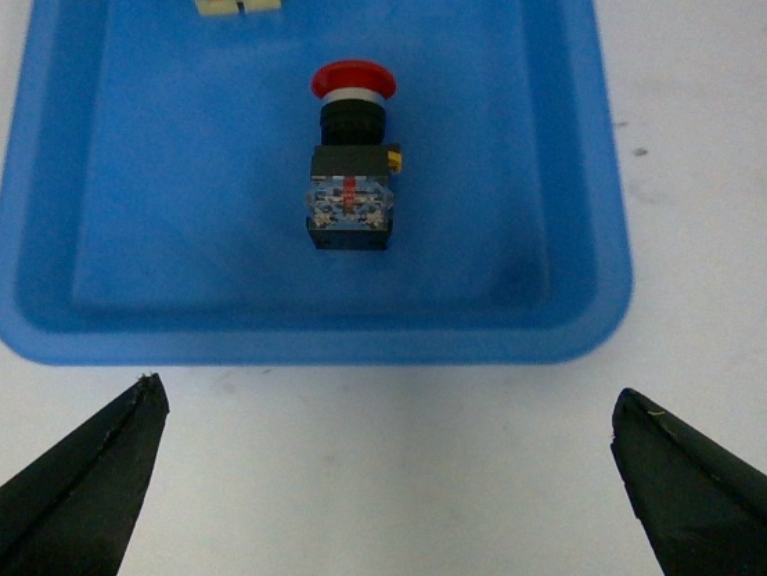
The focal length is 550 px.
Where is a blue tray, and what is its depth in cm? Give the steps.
Position in the image: (152, 244)
Opposite edges: (8, 145), (612, 145)
Span in the image = 612 - 8 = 604 px
Actual span ≈ 26.2 cm
Depth = focal length × actual span / span in the image = 550 × 26.2 / 604 = 23.9 cm
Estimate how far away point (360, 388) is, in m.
0.241
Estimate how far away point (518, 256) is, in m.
0.247
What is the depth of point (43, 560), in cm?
6.7
